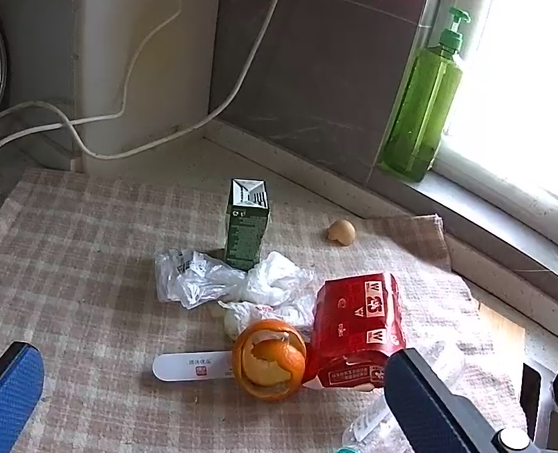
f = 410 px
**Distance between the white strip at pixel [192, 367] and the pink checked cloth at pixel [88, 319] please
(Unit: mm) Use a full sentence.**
From the white strip at pixel [192, 367] to the pink checked cloth at pixel [88, 319] it is 123 mm.

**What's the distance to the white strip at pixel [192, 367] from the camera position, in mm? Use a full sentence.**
The distance from the camera to the white strip at pixel [192, 367] is 358 mm.

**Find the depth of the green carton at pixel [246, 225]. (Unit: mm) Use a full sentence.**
The green carton at pixel [246, 225] lies at roughly 431 mm from the camera.

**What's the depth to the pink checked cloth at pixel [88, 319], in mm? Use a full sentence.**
The pink checked cloth at pixel [88, 319] is at a depth of 382 mm.

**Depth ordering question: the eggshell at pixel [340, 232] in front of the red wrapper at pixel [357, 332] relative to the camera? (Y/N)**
N

